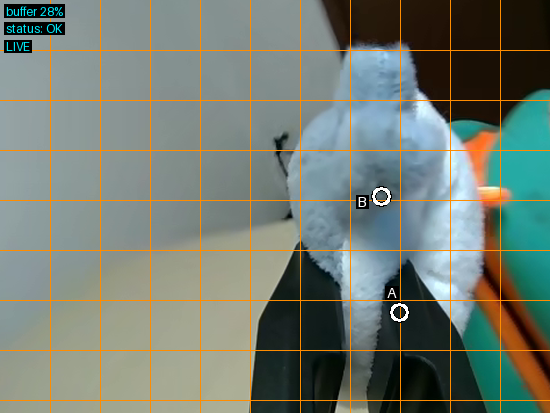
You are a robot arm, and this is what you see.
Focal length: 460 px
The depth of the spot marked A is 9.0 cm.
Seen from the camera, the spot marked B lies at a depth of 9.2 cm.
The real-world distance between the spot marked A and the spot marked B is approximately 2.4 cm.
